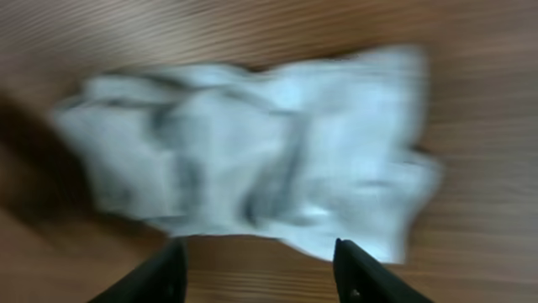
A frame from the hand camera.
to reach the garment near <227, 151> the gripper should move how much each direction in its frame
left by 22 mm / up by 7 mm / forward by 69 mm
